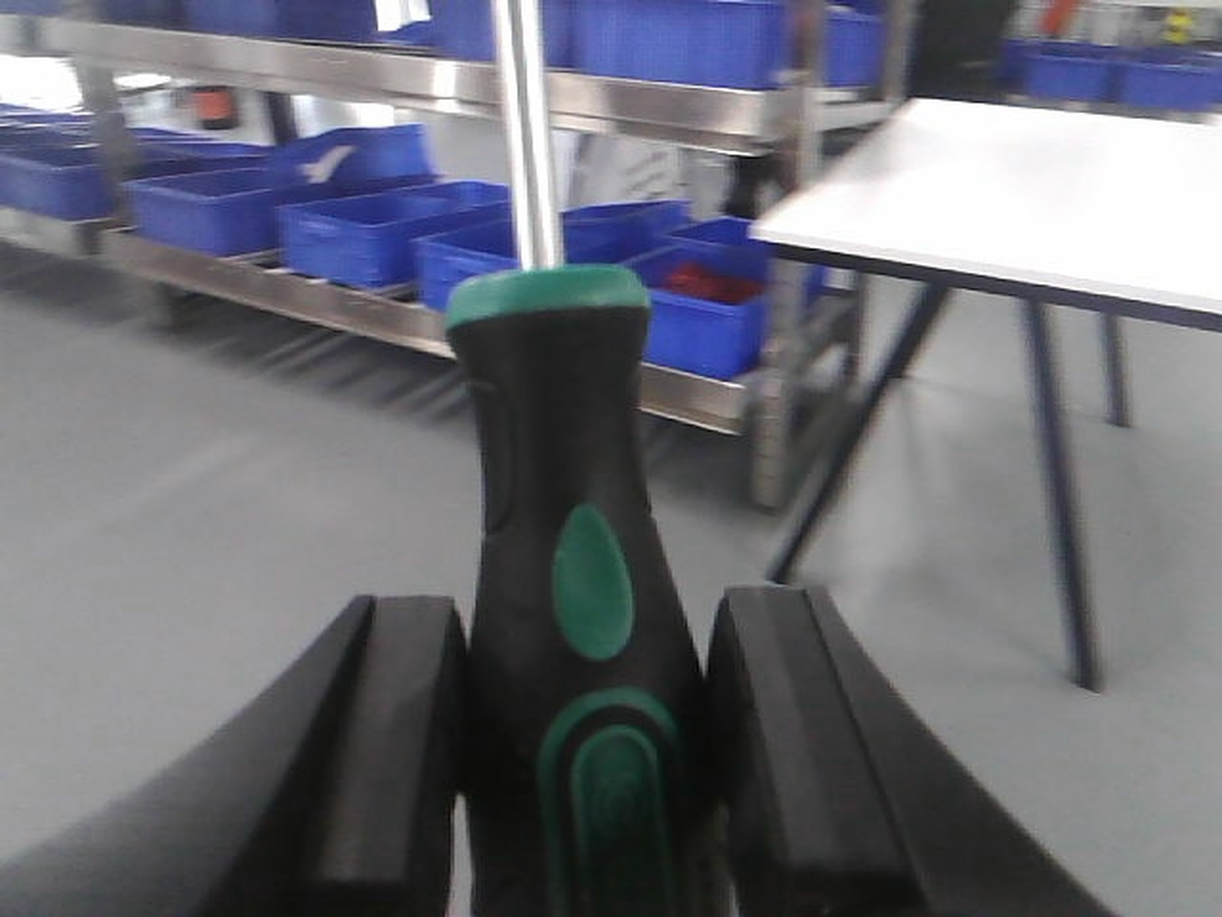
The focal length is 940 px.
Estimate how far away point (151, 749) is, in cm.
146.6
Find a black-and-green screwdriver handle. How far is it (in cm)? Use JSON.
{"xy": [587, 797], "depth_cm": 9.6}
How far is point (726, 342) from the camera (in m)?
1.751
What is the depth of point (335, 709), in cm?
8.8
